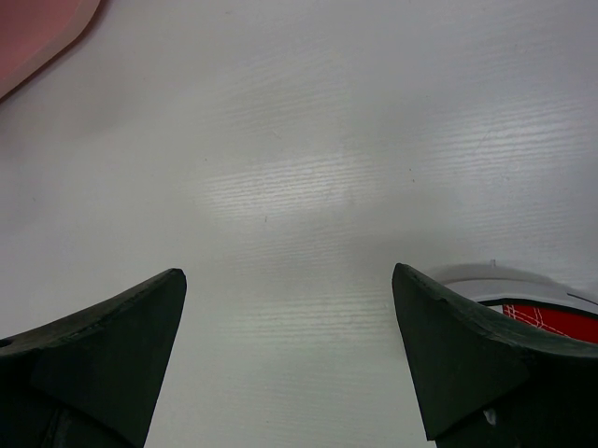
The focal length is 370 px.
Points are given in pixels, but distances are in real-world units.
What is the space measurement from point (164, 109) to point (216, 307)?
176mm

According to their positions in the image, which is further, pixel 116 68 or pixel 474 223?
pixel 116 68

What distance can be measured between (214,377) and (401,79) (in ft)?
0.94

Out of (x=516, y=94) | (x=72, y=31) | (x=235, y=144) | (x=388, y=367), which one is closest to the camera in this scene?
(x=516, y=94)

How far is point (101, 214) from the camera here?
1.154ft

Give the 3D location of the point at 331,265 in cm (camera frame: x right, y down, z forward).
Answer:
(2.3, 3.0, 28.1)

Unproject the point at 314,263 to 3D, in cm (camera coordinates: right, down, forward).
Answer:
(1.0, 2.9, 28.5)

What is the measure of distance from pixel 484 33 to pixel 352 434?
0.30m

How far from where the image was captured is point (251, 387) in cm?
31.6

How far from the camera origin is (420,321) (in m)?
0.12

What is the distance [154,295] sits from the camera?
117mm

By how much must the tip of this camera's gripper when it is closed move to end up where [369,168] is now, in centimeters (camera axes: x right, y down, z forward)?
(5.4, -6.1, 11.5)

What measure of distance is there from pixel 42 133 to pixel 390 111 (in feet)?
1.11

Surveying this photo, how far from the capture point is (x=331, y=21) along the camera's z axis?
0.26m

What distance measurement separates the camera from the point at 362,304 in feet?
0.91

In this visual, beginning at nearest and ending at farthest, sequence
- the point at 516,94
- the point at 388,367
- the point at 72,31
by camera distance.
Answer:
the point at 516,94 → the point at 388,367 → the point at 72,31

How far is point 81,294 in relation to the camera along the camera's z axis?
37.1 cm

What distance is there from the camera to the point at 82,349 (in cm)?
7.9

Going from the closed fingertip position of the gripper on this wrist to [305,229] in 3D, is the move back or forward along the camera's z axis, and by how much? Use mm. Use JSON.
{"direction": "forward", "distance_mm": 136}

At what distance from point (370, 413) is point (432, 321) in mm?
214

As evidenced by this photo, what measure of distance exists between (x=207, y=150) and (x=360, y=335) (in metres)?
0.19

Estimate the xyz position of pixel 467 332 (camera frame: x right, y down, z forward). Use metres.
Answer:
(0.037, 0.024, 0.082)

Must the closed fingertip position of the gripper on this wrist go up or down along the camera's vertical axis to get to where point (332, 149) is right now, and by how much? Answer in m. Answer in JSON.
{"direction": "up", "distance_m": 0.076}

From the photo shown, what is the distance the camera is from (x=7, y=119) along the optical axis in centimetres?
38.0

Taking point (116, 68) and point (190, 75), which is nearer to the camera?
point (190, 75)

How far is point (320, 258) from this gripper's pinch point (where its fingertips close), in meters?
0.14

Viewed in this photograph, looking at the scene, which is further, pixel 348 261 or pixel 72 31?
pixel 72 31
